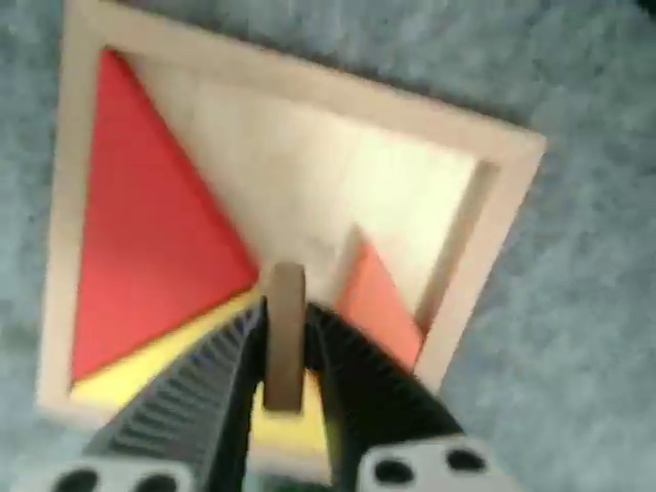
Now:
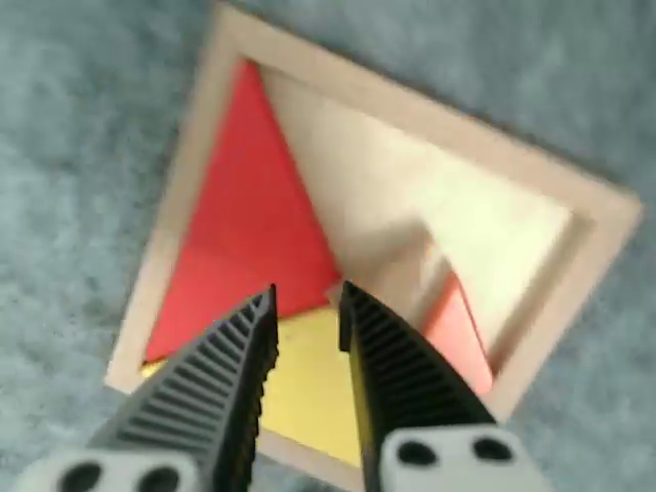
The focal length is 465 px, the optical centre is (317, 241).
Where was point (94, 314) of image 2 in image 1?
[15, 338]
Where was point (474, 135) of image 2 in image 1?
[359, 95]
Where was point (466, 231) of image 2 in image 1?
[375, 194]
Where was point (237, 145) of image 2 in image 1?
[116, 141]
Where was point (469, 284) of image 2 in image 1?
[385, 248]
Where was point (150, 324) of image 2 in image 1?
[70, 340]
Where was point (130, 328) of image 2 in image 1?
[51, 347]
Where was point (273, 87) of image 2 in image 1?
[143, 74]
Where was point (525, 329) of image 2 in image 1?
[448, 283]
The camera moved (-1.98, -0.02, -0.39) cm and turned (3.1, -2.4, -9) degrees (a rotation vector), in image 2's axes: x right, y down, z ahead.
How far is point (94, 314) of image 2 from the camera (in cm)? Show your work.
Match in image 1: (15, 338)
Lens distortion: small
With the camera's turn undone = (15, 338) rotated by (-3.1, 2.4, 9) degrees = (26, 315)
Shift in x = 26 − 94 = -68 px
Pixels from centre = 26 − 317 = -291 px
Depth = (focal length × move right − pixels from centre × move ahead) / shift = (465 × (-1.98) − (-291) × (-0.39)) / (-68) = (-920.7 − 113.49) / (-68) = -1034.19 / (-68) = 15.2 cm
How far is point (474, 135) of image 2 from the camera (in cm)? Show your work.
Match in image 1: (359, 95)
Lens distortion: small
With the camera's turn undone = (359, 95) rotated by (-3.1, 2.4, 9) degrees = (398, 131)
Shift in x = 398 − 474 = -76 px
Pixels from centre = 398 − 317 = 81 px
Depth = (focal length × move right − pixels from centre × move ahead) / shift = (465 × (-1.98) − 81 × (-0.39)) / (-76) = (-920.7 − (-31.59)) / (-76) = -889.11 / (-76) = 11.7 cm
